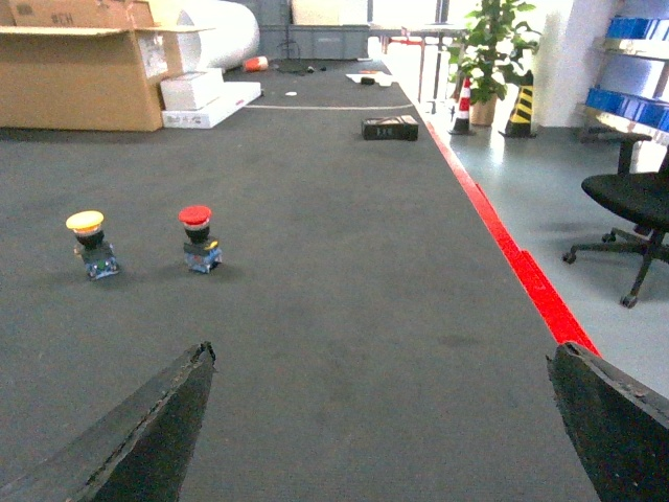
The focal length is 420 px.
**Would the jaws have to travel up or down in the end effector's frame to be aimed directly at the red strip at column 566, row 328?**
down

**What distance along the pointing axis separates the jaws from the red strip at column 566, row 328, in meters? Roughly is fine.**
0.28

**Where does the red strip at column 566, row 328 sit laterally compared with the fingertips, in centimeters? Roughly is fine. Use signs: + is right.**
+23

